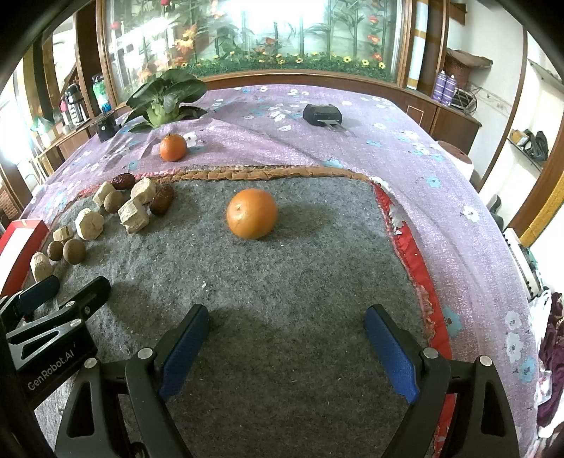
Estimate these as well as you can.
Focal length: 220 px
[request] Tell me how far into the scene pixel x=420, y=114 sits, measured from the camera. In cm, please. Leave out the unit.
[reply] 91.0
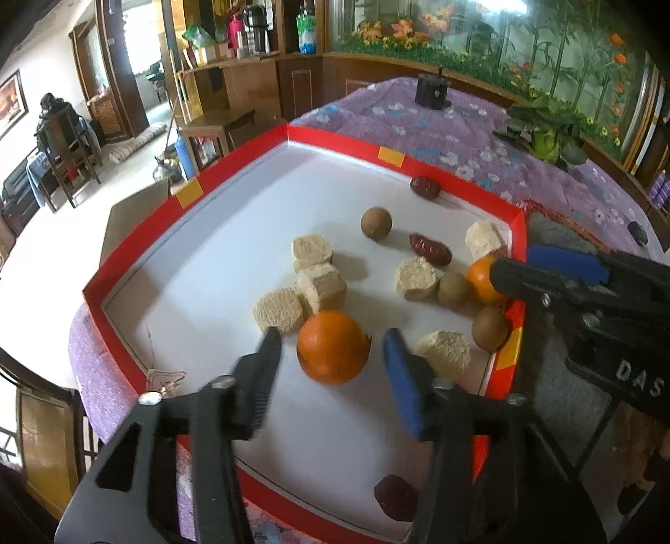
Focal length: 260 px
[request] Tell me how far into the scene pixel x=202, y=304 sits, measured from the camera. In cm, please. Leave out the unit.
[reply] 15.0
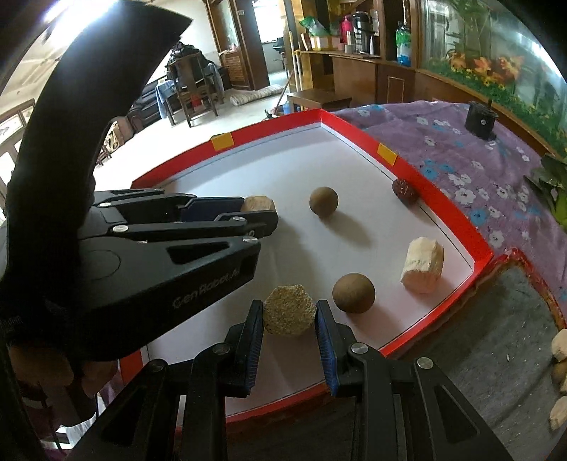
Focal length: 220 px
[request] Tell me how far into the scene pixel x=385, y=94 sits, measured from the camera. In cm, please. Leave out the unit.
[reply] 100.1
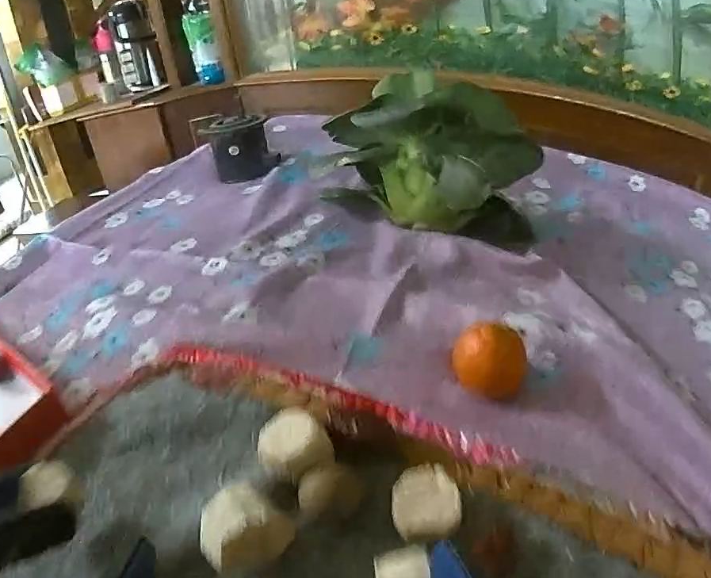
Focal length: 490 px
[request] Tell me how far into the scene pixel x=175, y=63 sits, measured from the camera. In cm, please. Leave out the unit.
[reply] 143.6
